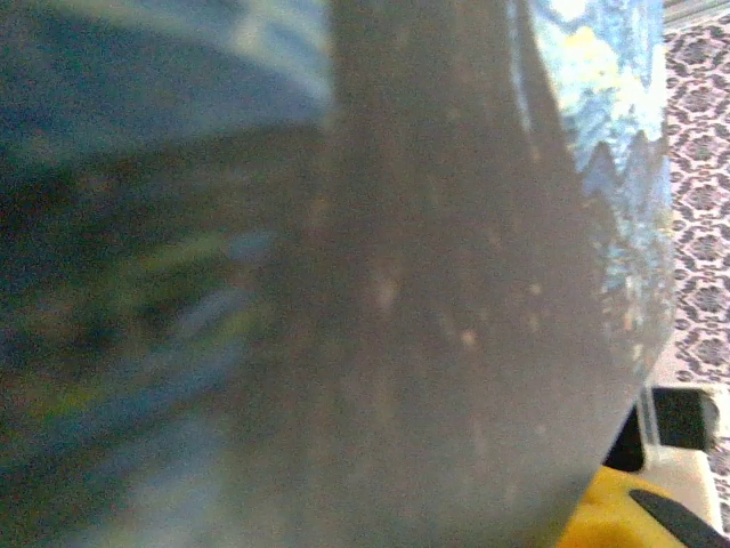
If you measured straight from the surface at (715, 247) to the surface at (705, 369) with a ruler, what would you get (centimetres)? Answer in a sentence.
The surface at (715, 247) and the surface at (705, 369) are 14.1 centimetres apart.
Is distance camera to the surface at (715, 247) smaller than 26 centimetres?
No.
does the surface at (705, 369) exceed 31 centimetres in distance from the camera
Yes.
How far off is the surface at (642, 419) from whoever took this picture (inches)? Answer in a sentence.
Measured from the camera, the surface at (642, 419) is 6.9 inches away.
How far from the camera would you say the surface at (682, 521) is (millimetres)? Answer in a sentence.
Seen from the camera, the surface at (682, 521) lies at a depth of 57 millimetres.
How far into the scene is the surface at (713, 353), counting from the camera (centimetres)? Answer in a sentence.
Measured from the camera, the surface at (713, 353) is 50.3 centimetres away.
